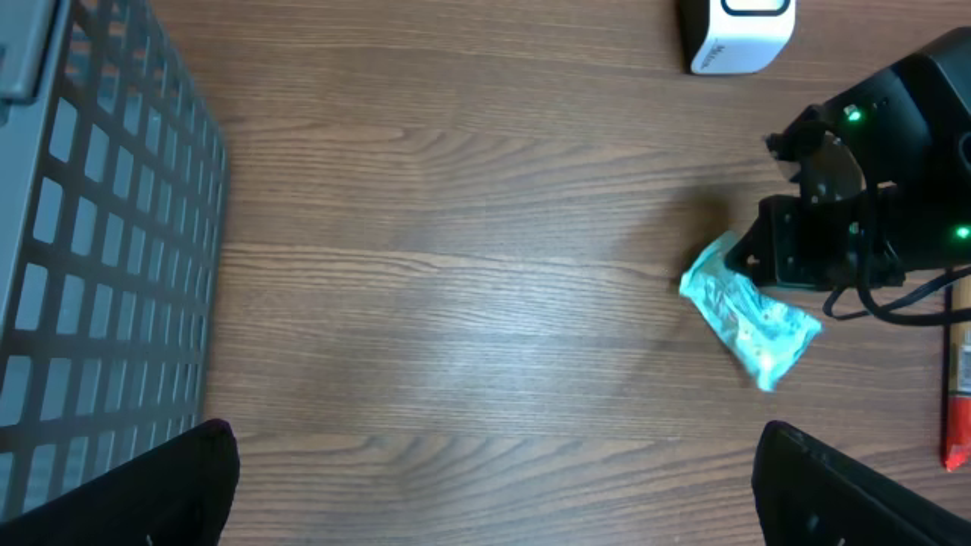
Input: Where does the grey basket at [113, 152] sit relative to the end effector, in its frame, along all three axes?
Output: Left by 18.9 centimeters / up by 1.9 centimeters / forward by 17.6 centimeters
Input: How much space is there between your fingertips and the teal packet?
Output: About 42.1 centimeters
